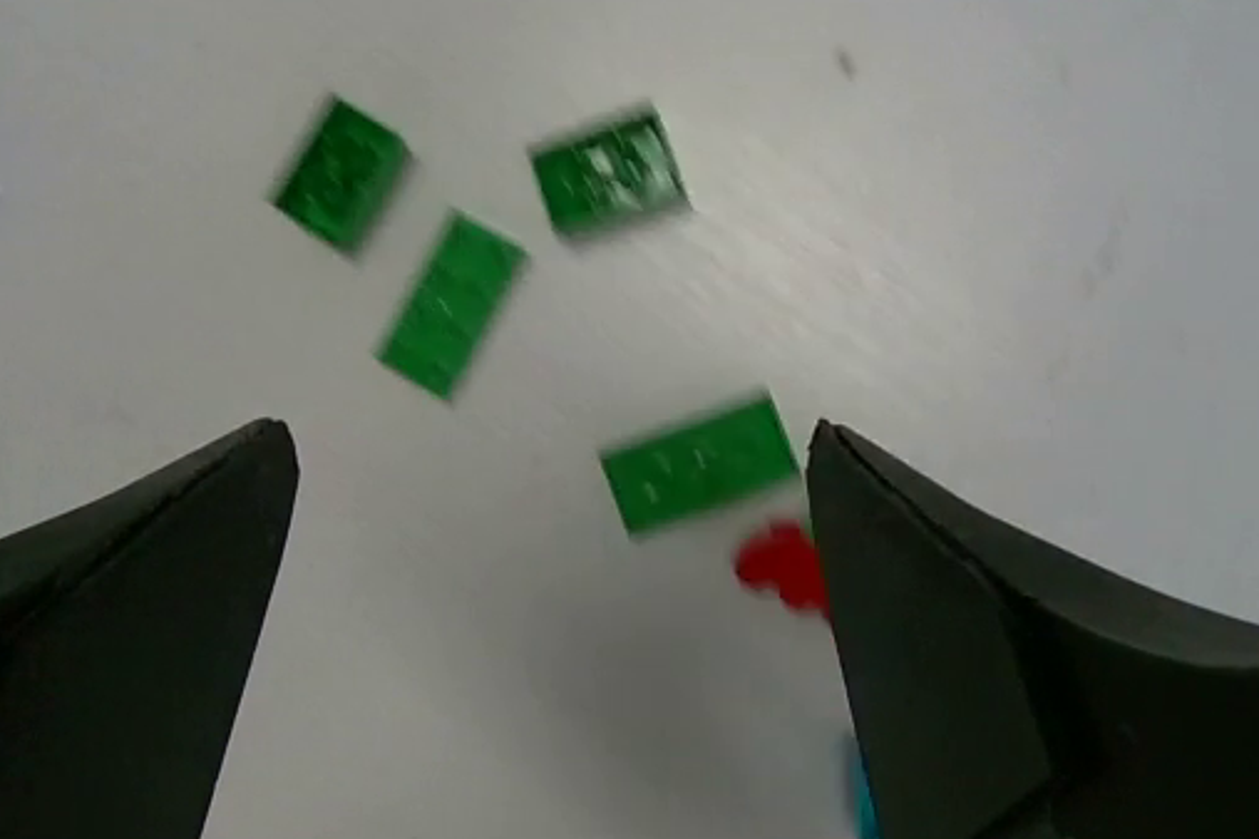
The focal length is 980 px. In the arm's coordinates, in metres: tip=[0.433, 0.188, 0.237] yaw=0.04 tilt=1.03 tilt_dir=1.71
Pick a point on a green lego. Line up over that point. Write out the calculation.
Green lego: at (726, 455)
Where the gripper would land: (666, 460)
Gap right in the picture ≈ 0.022 m
Gap up in the picture ≈ 0.002 m
Picture right, in the arm's axes = (cos(yaw), sin(yaw)) = (cos(0.04), sin(0.04)) = (0.999, 0.040)
Picture up, in the arm's axes = (-sin(yaw), cos(yaw)) = (-0.040, 0.999)
Move = gap right × picture right + gap up × picture up = 0.022 × (0.999, 0.040) + 0.002 × (-0.040, 0.999) = (0.022, 0.003) m
New position = tip + move = (0.433, 0.188) + (0.022, 0.003) = (0.455, 0.191) m
Length of the move = √(0.022² + 0.003²) = 0.022 m
Lined up before the move (within 0.02 m)? 0.022 ≥ 0.02, so no
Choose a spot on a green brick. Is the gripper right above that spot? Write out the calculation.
Green brick: at (338, 184)
Where the gripper would land: (666, 460)
Gap right in the picture ≈ -0.125 m
Gap up in the picture ≈ 0.104 m
Picture right, in the arm's axes = (cos(yaw), sin(yaw)) = (cos(0.04), sin(0.04)) = (0.999, 0.040)
Picture up, in the arm's axes = (-sin(yaw), cos(yaw)) = (-0.040, 0.999)
Move = gap right × picture right + gap up × picture up = -0.125 × (0.999, 0.040) + 0.104 × (-0.040, 0.999) = (-0.129, 0.099) m
New position = tip + move = (0.433, 0.188) + (-0.129, 0.099) = (0.304, 0.287) m
Length of the move = √((-0.129)² + 0.099²) = 0.163 m
Lined up (within 0.02 m)? 0.163 ≥ 0.02, so no
